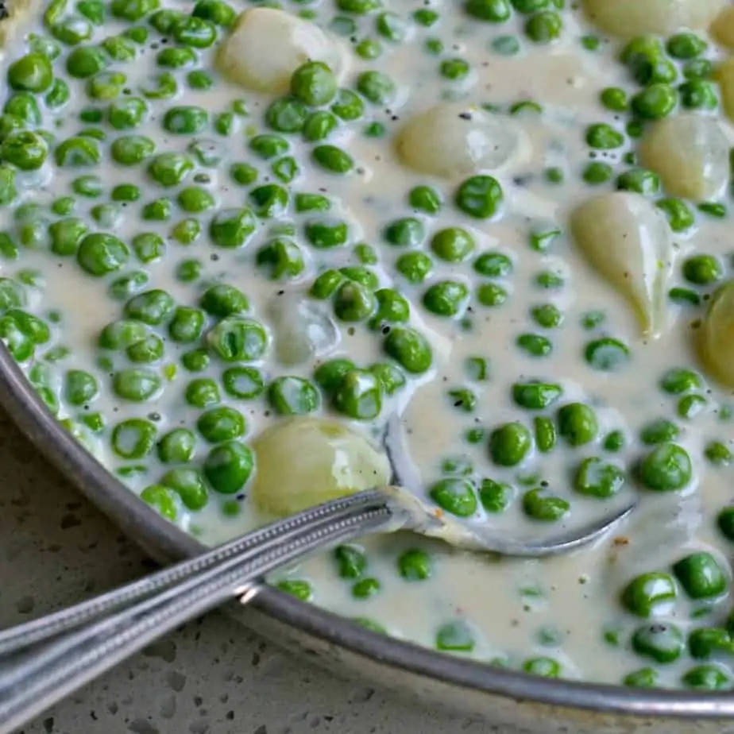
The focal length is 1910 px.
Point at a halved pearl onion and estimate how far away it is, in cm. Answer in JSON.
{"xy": [627, 250], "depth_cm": 30.4}
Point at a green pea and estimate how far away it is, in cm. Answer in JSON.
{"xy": [237, 339], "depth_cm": 28.9}
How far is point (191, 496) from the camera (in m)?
0.275
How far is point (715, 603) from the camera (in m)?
0.277
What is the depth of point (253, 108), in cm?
32.2
